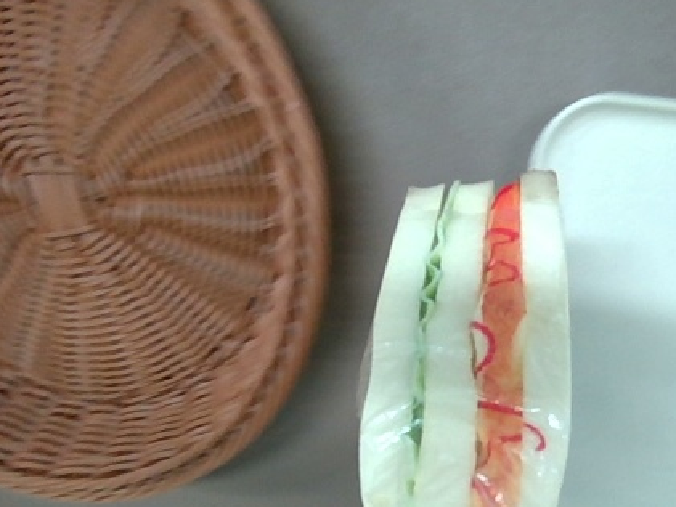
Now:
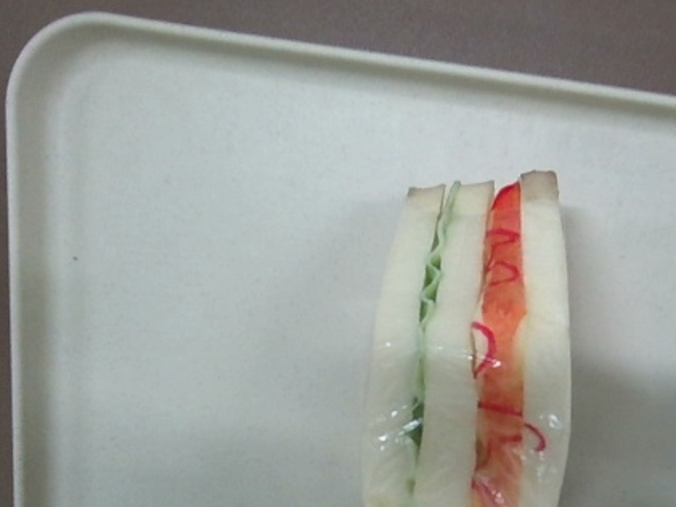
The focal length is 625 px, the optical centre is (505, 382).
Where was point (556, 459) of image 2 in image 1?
moved
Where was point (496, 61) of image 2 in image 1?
out of view
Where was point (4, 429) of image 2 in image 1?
hidden
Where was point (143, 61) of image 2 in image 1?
[625, 116]
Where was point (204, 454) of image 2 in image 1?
[633, 402]
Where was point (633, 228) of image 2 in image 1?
out of view
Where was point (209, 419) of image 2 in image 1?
[641, 376]
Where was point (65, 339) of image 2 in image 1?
hidden
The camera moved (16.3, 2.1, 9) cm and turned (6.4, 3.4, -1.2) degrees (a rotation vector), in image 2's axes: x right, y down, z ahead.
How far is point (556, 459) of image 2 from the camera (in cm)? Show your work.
In image 1: it moved, so can't triangulate
Estimated depth ≈ 14.6 cm
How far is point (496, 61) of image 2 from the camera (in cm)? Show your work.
In image 1: out of view, so can't triangulate
Estimated depth ≈ 20.8 cm
